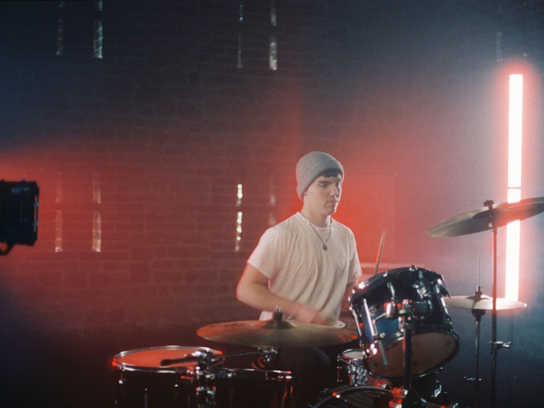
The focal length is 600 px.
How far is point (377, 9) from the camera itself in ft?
23.7

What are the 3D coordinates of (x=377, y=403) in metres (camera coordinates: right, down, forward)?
(0.54, 1.02, 3.09)

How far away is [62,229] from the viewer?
6351 mm

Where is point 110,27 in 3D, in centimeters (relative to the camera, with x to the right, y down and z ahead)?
(-175, -191, 651)

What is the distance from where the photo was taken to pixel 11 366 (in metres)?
5.84

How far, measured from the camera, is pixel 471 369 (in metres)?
6.27

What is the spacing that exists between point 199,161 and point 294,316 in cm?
365

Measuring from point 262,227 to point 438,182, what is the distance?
2224 millimetres

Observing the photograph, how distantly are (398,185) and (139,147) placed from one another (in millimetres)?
3083

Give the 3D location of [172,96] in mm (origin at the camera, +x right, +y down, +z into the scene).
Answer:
(-1093, -1184, 6647)

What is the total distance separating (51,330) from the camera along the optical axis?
628 cm

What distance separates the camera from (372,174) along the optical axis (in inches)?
285

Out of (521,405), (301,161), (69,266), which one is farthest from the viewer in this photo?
(69,266)

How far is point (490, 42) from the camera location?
23.3 ft

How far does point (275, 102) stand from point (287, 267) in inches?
144

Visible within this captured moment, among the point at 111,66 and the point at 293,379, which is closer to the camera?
the point at 293,379

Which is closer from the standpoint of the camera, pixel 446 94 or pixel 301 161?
pixel 301 161

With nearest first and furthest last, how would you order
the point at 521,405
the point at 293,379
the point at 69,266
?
the point at 293,379 < the point at 521,405 < the point at 69,266

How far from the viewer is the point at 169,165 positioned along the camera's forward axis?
663cm

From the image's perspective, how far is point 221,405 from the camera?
2775mm

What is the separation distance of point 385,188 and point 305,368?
14.2ft

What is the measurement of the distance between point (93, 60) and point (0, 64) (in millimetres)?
920
